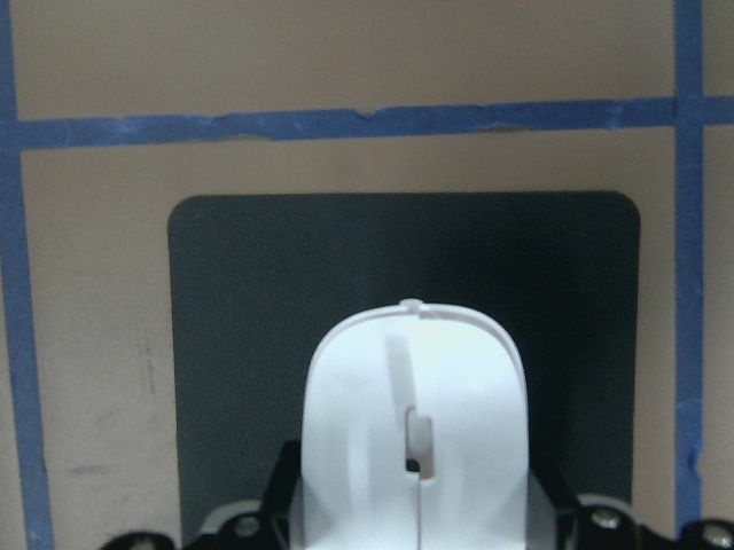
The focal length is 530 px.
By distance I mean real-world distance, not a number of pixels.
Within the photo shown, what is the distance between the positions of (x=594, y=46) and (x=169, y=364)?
0.19 meters

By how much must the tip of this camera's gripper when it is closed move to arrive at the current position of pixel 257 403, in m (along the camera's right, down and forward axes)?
(-0.052, -0.011, 0.031)

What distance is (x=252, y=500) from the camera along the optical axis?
0.626 ft

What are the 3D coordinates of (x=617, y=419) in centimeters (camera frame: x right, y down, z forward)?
(8.9, 5.2, 19.2)

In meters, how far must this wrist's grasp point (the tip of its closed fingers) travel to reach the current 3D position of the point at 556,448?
0.07

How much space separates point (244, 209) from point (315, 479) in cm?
9.6

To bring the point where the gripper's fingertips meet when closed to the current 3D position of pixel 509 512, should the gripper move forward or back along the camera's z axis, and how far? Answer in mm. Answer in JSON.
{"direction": "back", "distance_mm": 26}

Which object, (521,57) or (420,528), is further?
(521,57)

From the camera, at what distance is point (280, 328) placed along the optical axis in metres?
0.19

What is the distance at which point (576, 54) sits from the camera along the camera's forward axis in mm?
183

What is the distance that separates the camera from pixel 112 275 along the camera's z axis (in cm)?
18.8

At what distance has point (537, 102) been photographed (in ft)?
0.60

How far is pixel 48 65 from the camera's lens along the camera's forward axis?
0.18 meters

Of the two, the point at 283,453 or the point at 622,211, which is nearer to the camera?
the point at 283,453

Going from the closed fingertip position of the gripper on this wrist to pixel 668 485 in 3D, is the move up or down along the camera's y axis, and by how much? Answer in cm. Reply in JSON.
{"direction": "down", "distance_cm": 2.0}

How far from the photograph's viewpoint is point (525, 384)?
191 millimetres

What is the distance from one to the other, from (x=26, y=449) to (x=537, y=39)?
0.762 feet

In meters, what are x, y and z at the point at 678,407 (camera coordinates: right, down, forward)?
(0.112, 0.048, 0.193)

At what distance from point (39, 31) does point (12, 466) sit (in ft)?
0.51

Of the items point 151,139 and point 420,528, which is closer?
point 420,528

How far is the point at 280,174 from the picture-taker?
18.6 cm

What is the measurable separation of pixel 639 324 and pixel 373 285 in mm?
96

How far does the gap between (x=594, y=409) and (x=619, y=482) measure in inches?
1.16

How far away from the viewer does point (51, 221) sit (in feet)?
0.61

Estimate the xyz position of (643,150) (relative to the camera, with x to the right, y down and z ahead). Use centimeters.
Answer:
(9.6, -4.3, 18.5)
